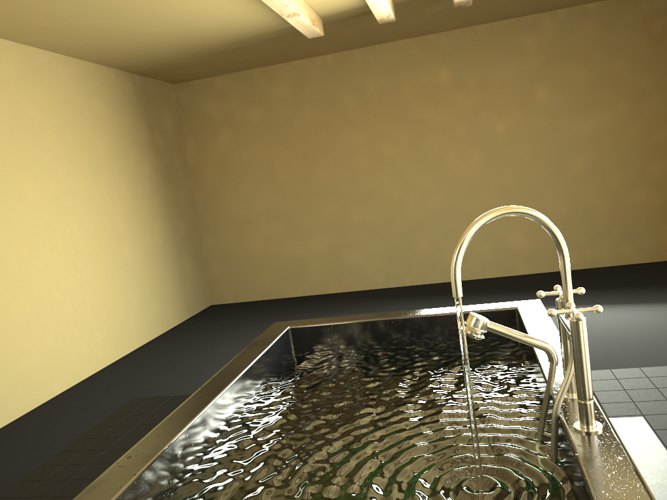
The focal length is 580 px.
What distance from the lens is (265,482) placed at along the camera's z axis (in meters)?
1.35

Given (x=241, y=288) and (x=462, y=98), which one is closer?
(x=462, y=98)

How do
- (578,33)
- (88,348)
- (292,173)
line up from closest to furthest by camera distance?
1. (88,348)
2. (578,33)
3. (292,173)

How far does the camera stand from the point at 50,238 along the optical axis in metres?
4.47

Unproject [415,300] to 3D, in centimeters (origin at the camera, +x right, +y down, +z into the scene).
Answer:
(81, 59, 575)

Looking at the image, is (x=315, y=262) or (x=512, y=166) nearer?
(x=512, y=166)

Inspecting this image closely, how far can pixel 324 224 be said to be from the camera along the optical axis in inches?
260

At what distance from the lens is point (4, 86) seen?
4.19 metres

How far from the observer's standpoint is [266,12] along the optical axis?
4507 mm

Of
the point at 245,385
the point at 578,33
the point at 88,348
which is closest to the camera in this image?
the point at 245,385

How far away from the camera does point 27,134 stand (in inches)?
171

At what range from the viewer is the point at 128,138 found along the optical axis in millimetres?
5694

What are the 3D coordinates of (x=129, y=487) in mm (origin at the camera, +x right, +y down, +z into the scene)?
(-423, 511, 1196)

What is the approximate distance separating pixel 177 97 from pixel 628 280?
519cm

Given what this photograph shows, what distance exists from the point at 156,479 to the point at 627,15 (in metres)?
6.12

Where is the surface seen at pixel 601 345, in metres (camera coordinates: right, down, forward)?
(1.74, 0.68, 3.75)

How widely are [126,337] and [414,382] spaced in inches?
160

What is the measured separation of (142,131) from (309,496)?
536cm

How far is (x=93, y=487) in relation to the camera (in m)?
1.20

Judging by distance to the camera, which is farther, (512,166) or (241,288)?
(241,288)

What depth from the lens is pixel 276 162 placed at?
663 centimetres

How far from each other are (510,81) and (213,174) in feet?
11.4

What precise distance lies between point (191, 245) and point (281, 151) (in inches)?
59.4
